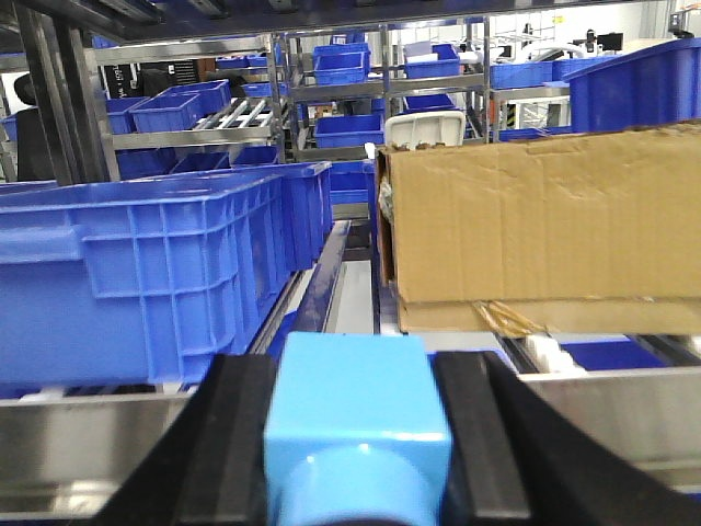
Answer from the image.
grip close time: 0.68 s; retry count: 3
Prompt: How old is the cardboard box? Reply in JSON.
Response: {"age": null, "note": "can't tell from the photo"}

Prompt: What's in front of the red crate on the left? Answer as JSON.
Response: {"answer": null, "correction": "the crate on the left is blue, not red"}

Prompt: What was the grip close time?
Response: The grip close time was 0.68 s.

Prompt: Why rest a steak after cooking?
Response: Resting lets the juices settle back into the meat so it stays moist when cut.

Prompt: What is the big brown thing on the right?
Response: A cardboard box

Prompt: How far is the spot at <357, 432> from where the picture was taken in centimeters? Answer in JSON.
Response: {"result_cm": 8.6}

